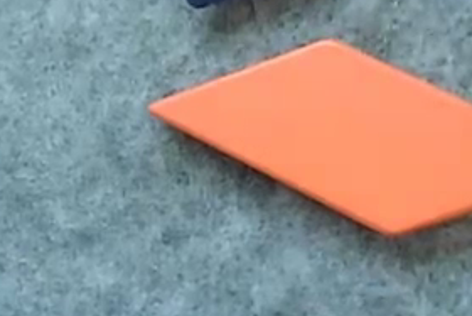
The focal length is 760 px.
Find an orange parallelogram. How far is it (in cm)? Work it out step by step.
Position in the image: (344, 127)
Endpoints: (338, 210), (403, 71)
Size in pixels = √((403 - 338)² + (210 - 71)²) = 153 px
Actual size ≈ 2.5 cm
Distance from the camera = focal length × actual size / size in pixels = 760 × 2.5 / 153 = 12.4 cm
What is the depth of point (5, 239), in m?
0.143
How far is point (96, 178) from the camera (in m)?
0.141
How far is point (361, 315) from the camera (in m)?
0.132
